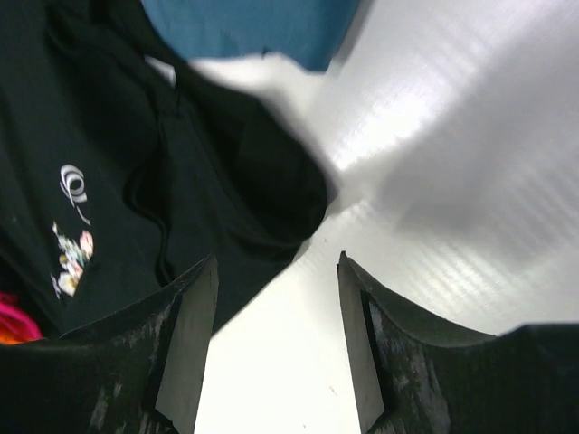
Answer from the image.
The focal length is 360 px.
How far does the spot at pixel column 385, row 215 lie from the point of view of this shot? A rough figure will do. The depth is 16 cm.
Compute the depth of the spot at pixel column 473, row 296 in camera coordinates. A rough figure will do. That's 15 cm.
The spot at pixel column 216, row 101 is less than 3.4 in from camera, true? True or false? false
